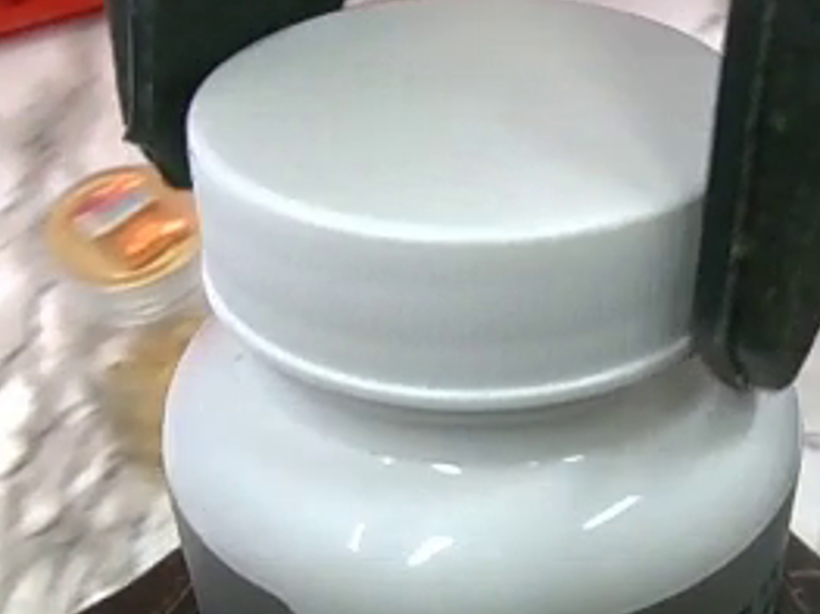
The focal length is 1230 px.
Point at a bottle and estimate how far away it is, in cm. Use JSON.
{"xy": [484, 518], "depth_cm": 7.9}
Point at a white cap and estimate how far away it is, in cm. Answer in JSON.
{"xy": [450, 188], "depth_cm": 7.2}
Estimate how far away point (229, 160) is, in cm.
7.5
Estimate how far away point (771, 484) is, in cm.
9.0
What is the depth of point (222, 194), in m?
0.075
